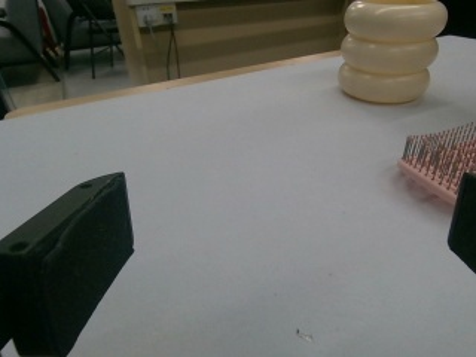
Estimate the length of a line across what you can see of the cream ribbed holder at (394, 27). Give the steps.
Real size ≈ 9.8 cm
Opposite edges: (341, 47), (436, 53)
Size in pixels = sqrt((436 - 341)^2 + (53 - 47)^2) = 95 px
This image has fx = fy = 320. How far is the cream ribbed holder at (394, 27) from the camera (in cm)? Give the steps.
Distance from the camera = focal length * real size / size in pixels = 320 * 9.8 / 95 = 33.0 cm
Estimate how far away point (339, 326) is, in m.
0.143
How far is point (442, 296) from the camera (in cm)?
15.5
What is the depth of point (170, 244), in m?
0.188
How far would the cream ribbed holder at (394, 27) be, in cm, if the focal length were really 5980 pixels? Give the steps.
Distance from the camera = focal length * real size / size in pixels = 5980 * 9.8 / 95 = 616.9 cm
